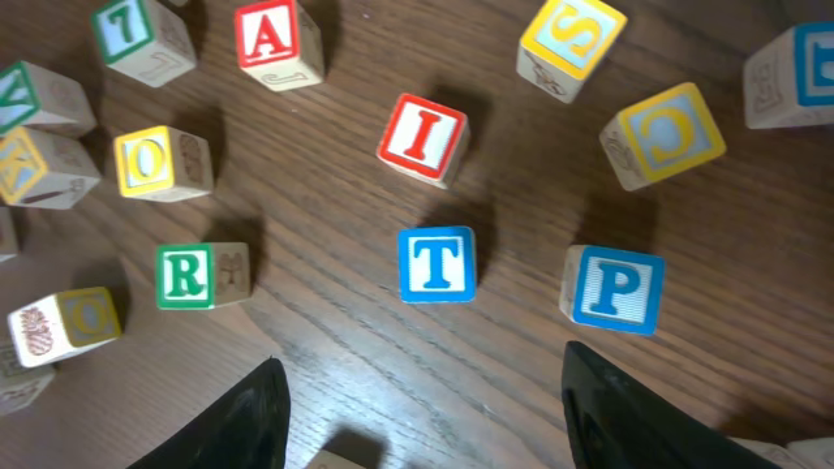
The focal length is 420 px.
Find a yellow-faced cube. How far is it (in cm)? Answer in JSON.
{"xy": [661, 138], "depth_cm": 15.6}
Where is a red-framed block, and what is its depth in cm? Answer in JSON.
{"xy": [424, 142], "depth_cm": 17.3}
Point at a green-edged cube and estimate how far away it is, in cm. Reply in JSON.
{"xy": [201, 269], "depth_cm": 19.1}
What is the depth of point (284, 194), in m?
0.216
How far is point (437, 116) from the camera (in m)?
0.173
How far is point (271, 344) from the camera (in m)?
0.216
